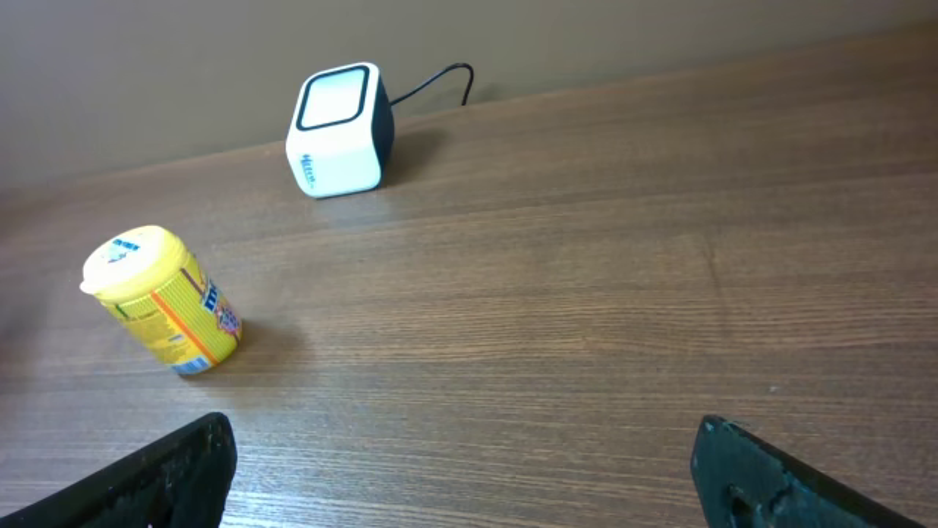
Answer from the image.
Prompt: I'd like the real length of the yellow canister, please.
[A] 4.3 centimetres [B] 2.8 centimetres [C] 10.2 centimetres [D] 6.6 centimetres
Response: [C] 10.2 centimetres

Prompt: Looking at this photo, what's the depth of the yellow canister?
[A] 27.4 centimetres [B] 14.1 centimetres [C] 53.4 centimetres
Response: [A] 27.4 centimetres

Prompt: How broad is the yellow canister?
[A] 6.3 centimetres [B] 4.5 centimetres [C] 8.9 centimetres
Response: [A] 6.3 centimetres

